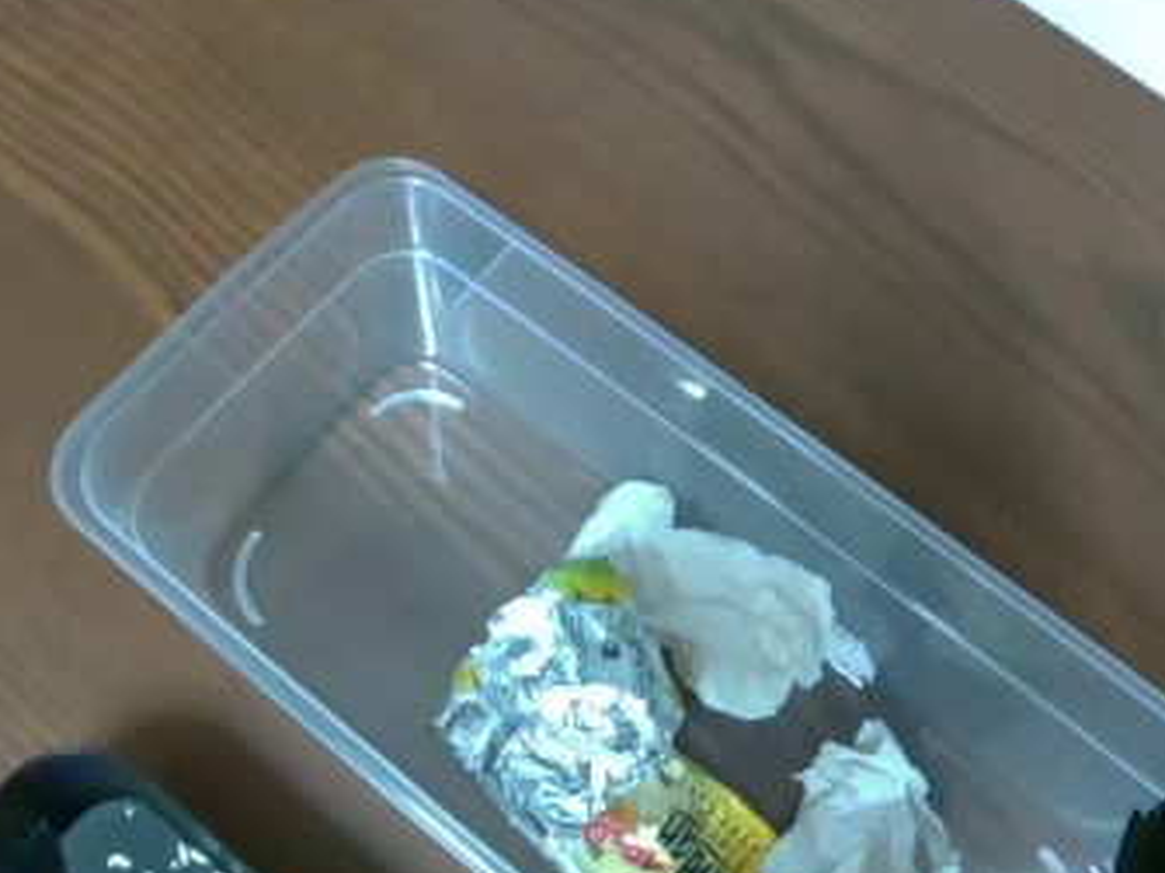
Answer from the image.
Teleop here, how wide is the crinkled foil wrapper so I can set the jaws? roughly 6.6 cm
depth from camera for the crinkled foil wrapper I'd say 31.5 cm.
